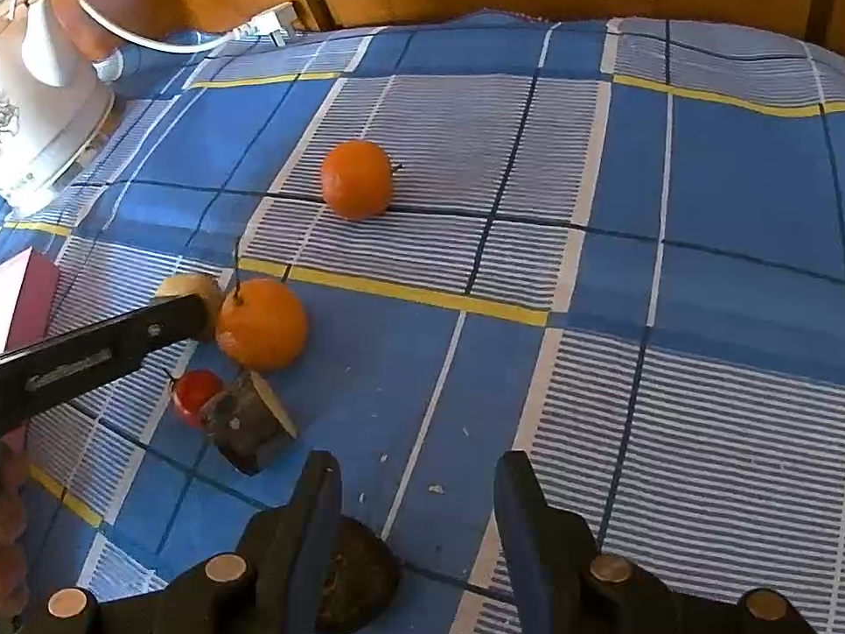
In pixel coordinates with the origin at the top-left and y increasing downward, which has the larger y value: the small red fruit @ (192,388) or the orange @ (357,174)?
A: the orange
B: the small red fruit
B
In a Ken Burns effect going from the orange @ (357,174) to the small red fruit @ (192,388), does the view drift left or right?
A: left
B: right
A
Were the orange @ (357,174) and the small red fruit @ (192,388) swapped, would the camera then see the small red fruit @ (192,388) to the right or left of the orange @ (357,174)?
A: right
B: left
A
